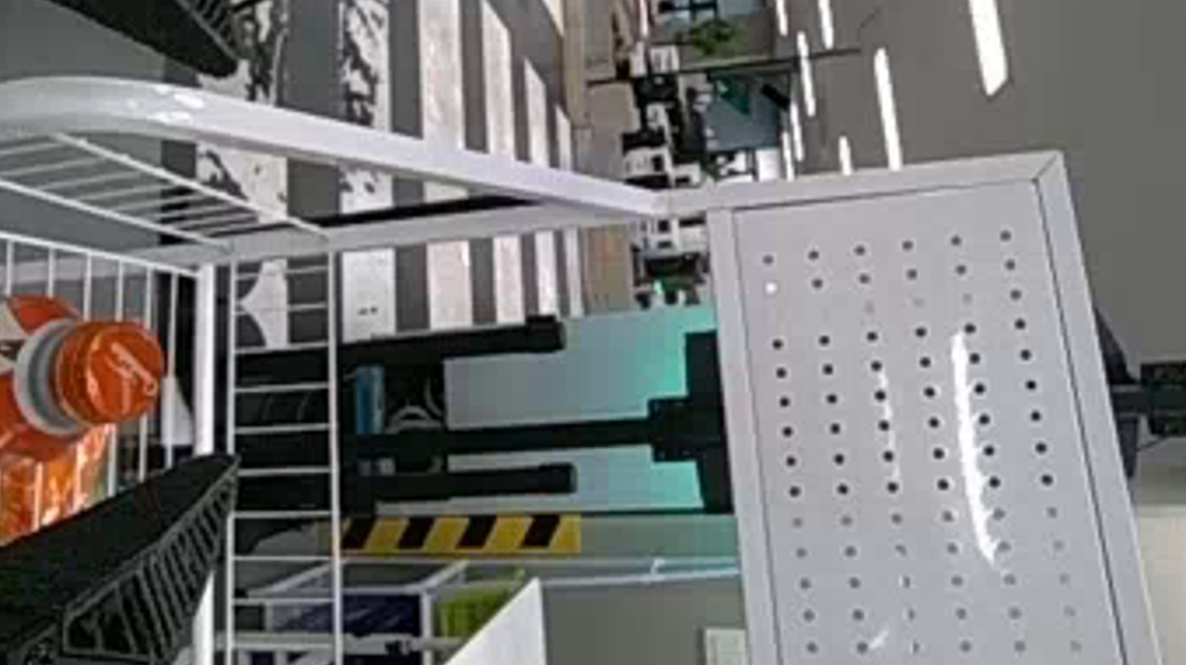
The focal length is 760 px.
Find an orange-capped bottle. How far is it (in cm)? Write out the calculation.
Position in the image: (26, 376)
Opposite edges: (33, 299), (33, 460)
Apparent size = 460 - 299 = 161 px
Actual size ~ 5.9 cm
Depth = focal length * actual size / apparent size = 760 * 5.9 / 161 = 27.9 cm
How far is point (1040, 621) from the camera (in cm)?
37.6
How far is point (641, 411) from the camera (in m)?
2.153
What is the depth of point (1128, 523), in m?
0.374
